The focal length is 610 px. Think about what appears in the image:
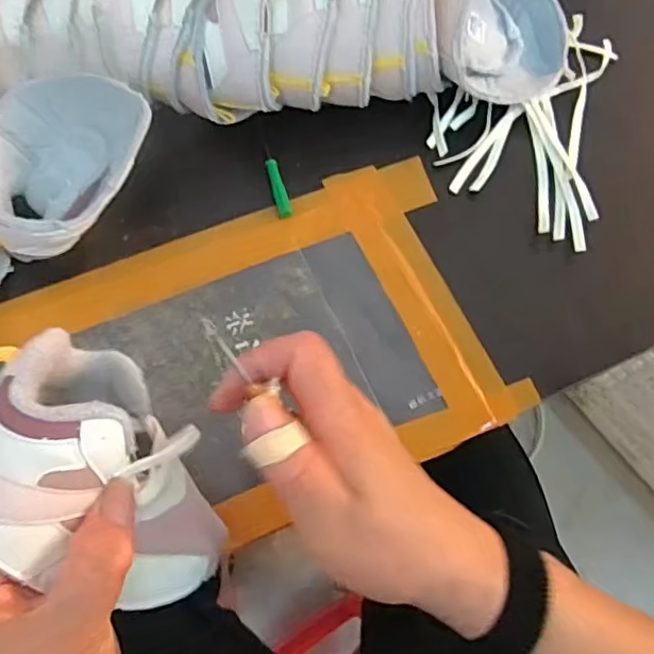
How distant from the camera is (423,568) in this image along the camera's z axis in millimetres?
251

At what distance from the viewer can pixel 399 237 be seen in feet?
1.422

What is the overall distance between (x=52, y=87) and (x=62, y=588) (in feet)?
1.046

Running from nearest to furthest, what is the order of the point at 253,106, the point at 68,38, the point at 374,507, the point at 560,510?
the point at 374,507
the point at 68,38
the point at 253,106
the point at 560,510

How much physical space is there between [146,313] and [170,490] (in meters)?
0.158

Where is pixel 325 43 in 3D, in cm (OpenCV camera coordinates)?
(-0.1, -19.1, 40.4)

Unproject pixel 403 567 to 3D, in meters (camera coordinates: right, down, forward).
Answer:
(0.030, 0.096, 0.249)

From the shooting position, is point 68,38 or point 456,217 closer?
point 68,38

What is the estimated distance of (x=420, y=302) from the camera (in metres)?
0.410

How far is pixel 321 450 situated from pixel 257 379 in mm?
43

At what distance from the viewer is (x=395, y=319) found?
0.406 m

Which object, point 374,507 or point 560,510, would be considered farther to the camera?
point 560,510

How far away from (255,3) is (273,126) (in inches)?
4.03

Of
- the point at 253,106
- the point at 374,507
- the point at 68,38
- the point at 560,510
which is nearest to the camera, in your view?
the point at 374,507

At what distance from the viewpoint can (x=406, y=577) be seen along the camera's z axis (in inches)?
9.81

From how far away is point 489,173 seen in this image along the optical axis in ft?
1.486

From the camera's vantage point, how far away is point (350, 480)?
0.803 ft

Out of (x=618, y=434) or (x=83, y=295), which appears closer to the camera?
(x=83, y=295)

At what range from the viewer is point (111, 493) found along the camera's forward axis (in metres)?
0.251

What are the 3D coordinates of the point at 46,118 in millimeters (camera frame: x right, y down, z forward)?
(-192, -143, 404)

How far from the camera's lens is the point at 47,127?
1.337ft

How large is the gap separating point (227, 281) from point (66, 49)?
0.603 ft

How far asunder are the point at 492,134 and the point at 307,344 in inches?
11.42
